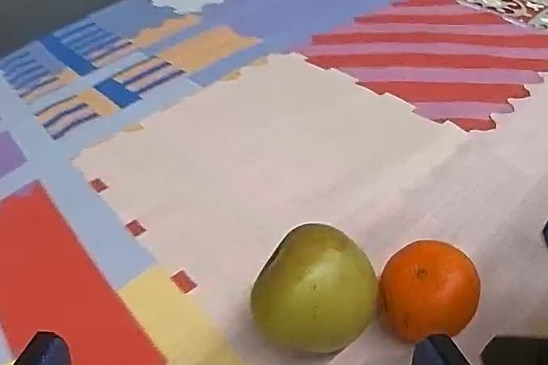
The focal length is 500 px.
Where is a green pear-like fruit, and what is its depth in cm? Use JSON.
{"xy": [316, 289], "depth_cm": 17.0}
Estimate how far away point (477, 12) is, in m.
0.411
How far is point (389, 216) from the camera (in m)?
0.246
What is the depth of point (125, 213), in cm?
27.5
